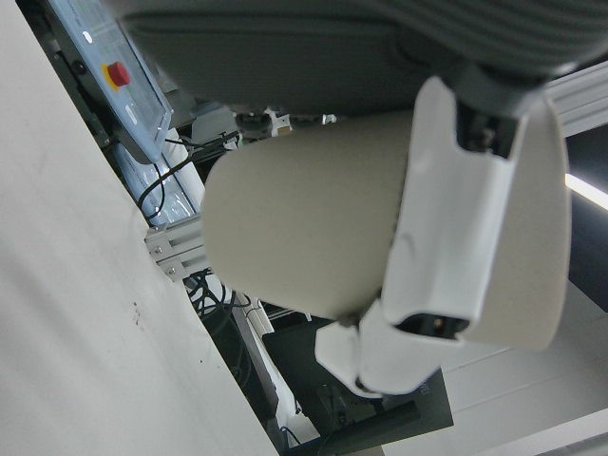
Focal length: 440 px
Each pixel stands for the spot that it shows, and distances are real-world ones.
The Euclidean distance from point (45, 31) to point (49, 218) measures 0.281 m.
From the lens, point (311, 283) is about 0.110 m away.
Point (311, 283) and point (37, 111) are 0.385 m apart.
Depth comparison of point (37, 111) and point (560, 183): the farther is point (37, 111).
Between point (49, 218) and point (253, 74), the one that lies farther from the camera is point (49, 218).
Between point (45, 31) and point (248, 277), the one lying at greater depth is point (45, 31).
